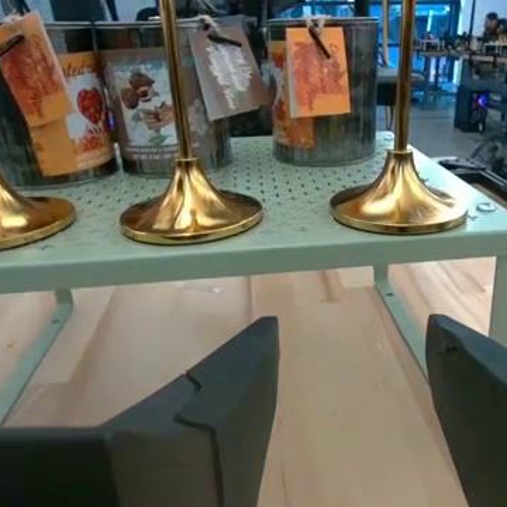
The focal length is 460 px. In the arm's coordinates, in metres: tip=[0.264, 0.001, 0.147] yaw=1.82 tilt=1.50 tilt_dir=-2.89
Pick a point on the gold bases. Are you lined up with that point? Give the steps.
Gold bases: at (192, 211)
Where the gripper would land if lowered straight down: below the picture
Offset right in the picture ~ -0.063 m
Offset up in the picture ~ 0.097 m
Picture right, in the arm's axes = (cos(yaw), sin(yaw)) = (cos(1.82), sin(1.82)) = (-0.247, 0.969)
Picture up, in the arm's axes = (-sin(yaw), cos(yaw)) = (-0.969, -0.247)
Move = offset right * picture right + offset up * picture up = -0.063 * (-0.247, 0.969) + 0.097 * (-0.969, -0.247) = (-0.078, -0.085) m
Goal = tip + move = (0.264, 0.001) + (-0.078, -0.085) = (0.186, -0.084) m
Distance to move = sqrt((-0.078)**2 + (-0.085)**2) = 0.115 m
Lined up (within 0.02 m)? 0.115 >= 0.02, so no
